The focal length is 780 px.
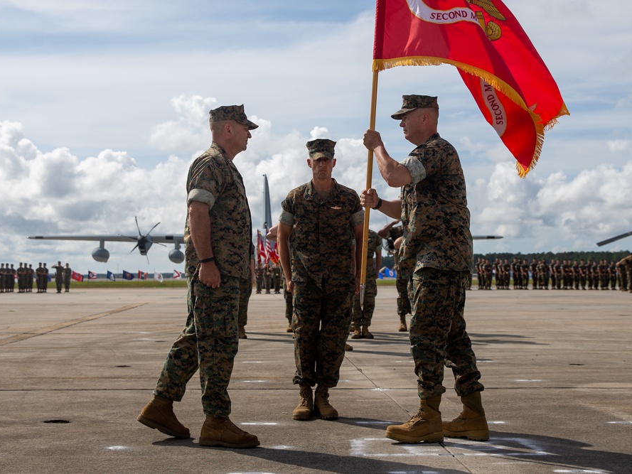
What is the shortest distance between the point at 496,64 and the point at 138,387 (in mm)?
3965

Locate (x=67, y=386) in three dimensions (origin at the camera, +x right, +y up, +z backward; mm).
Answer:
(-2140, -1290, -6728)

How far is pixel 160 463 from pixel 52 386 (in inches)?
122

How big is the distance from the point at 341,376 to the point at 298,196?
217 cm

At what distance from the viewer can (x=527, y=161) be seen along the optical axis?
19.7 ft

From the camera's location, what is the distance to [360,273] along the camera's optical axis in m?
6.04

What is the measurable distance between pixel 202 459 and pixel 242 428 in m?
0.88

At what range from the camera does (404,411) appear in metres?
5.57

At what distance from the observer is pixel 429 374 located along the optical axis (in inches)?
185

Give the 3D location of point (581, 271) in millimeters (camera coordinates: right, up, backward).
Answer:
(15560, -2045, -45840)

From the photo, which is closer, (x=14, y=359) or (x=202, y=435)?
(x=202, y=435)

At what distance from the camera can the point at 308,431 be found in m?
4.96

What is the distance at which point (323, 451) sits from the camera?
14.2ft

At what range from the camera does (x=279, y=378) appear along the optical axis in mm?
7325

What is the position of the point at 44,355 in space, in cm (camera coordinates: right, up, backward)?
(-318, -139, -915)

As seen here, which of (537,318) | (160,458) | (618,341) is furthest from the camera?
(537,318)

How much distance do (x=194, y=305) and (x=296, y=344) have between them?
1.40 metres

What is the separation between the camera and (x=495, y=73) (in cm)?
573

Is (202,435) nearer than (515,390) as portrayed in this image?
Yes

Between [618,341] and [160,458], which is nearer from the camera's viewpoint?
[160,458]

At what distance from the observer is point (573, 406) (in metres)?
5.77

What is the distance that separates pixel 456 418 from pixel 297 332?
1421 mm

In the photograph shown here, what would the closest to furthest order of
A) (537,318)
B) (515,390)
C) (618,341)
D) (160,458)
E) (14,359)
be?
1. (160,458)
2. (515,390)
3. (14,359)
4. (618,341)
5. (537,318)
